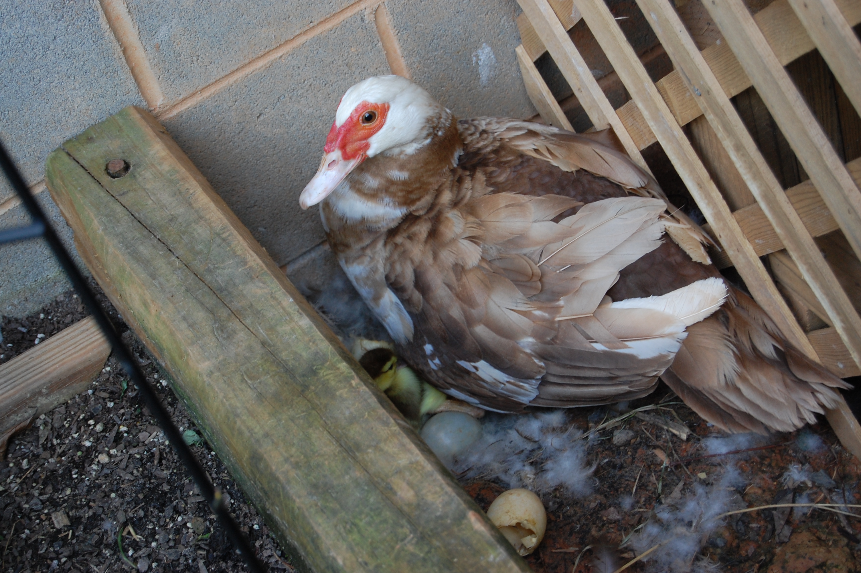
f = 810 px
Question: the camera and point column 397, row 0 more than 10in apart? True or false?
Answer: True.

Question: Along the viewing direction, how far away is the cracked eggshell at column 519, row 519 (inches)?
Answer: 22.6

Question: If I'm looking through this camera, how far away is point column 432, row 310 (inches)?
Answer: 24.9

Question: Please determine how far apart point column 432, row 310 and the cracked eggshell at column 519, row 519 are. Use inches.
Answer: 6.7

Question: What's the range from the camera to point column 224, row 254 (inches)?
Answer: 22.0

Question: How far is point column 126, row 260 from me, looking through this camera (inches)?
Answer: 22.0

